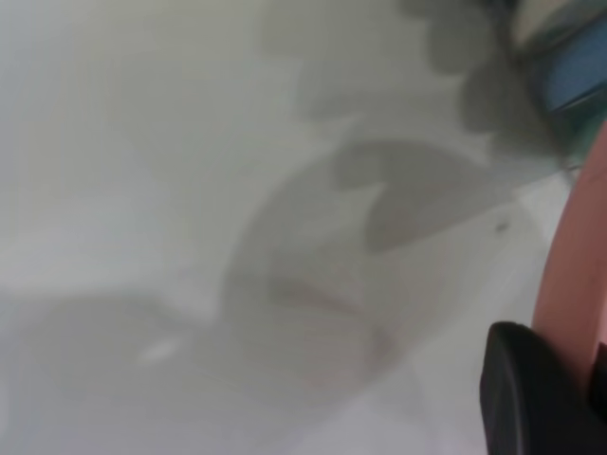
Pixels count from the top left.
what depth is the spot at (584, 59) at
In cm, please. 26.6
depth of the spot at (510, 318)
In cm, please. 32.4
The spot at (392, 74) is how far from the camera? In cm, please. 32.8
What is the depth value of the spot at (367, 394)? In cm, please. 27.5
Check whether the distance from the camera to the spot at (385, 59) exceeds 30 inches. no
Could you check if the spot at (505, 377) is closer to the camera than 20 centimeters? yes
